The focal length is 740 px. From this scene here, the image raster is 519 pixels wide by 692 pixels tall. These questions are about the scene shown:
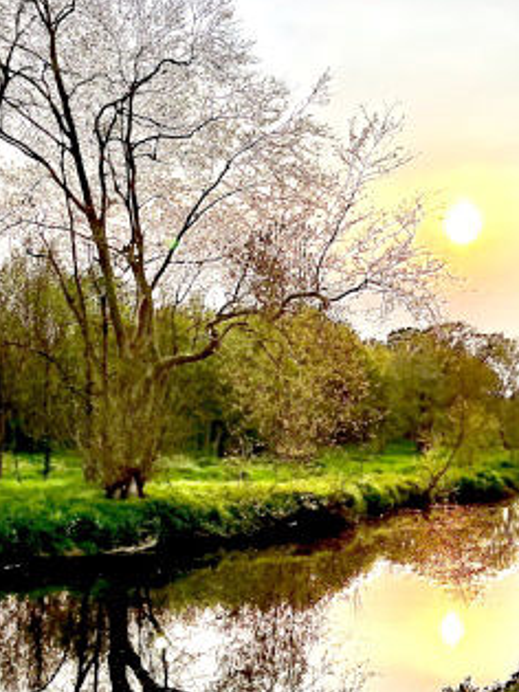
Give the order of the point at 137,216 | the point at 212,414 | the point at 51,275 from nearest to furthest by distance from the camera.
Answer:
the point at 137,216 → the point at 51,275 → the point at 212,414

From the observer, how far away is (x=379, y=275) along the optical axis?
16925mm

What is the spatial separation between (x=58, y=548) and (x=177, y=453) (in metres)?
18.2

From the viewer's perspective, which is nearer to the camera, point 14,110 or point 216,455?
point 14,110

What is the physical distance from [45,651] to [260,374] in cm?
1240

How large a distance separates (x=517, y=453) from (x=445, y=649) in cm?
4232

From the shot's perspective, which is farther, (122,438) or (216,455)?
(216,455)

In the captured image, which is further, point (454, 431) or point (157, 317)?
point (454, 431)

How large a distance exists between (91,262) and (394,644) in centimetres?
1599

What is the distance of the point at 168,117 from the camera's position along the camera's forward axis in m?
21.3

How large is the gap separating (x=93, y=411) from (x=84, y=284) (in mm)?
6032

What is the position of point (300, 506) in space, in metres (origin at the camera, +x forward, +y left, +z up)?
(25.12, -1.42, -5.60)

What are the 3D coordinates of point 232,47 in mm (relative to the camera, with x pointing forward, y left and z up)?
(20927, 671, 7915)

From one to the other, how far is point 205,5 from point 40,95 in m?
5.73

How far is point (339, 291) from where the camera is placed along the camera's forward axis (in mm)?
17460

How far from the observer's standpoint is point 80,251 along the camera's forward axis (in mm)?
25523

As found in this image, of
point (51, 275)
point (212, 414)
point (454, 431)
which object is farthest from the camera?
point (212, 414)

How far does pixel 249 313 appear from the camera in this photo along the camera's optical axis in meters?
19.0

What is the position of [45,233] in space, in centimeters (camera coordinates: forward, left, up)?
(2563, 703, 360)

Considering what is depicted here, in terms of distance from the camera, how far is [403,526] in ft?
84.6

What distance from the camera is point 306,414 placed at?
22111mm

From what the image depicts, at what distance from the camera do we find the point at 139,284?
20633mm

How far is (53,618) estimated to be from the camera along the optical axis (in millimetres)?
13079
